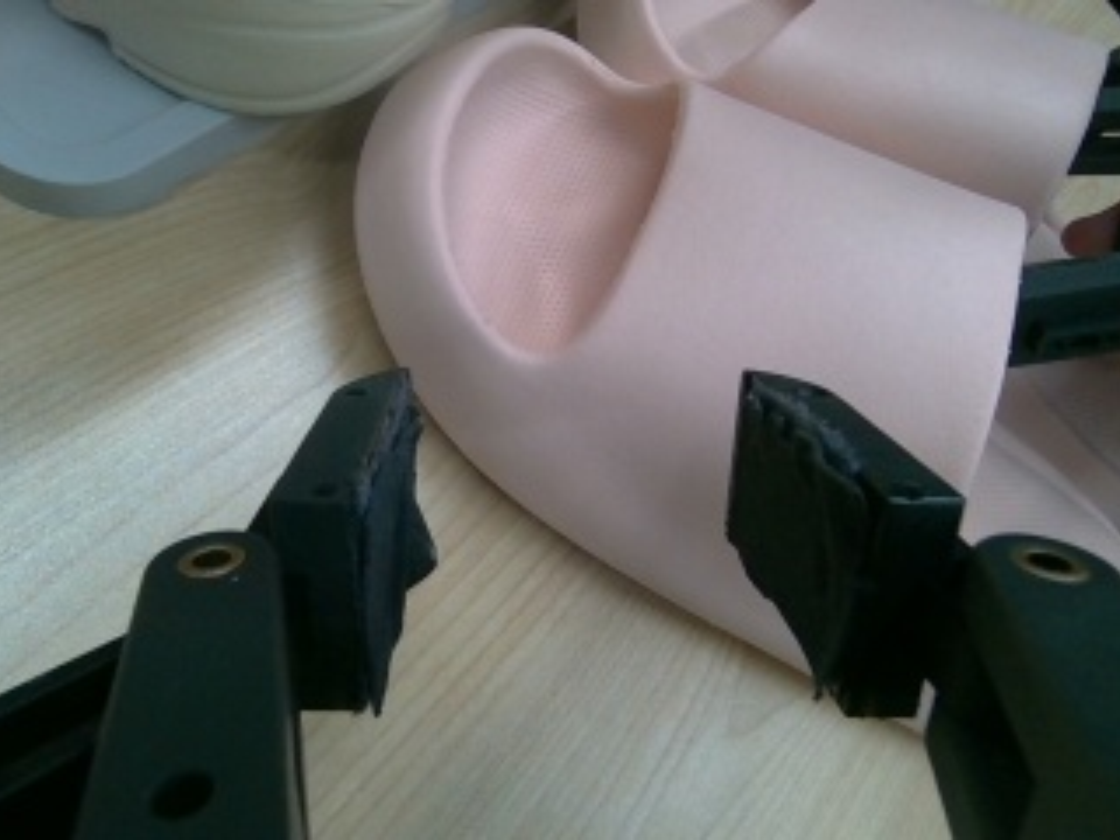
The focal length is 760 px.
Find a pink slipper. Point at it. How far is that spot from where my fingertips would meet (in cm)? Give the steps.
Where the fingertips would meet: pixel (569, 463), depth ≈ 11.2 cm
Pink slipper: pixel (565, 302), depth ≈ 16.9 cm
Forward = object depth - fingertip depth = 16.9 - 11.2 = 5.7 cm
Right of the fingertips ≈ 0.4 cm
Down from the fingertips ≈ -3.2 cm
Total distance = sqrt(forward^2 + right^2 + down^2) = sqrt(5.7^2 + 0.4^2 + (-3.2)^2) = 6.5 cm
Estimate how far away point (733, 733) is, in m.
0.180
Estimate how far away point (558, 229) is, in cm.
17.7
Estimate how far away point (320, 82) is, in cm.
16.2
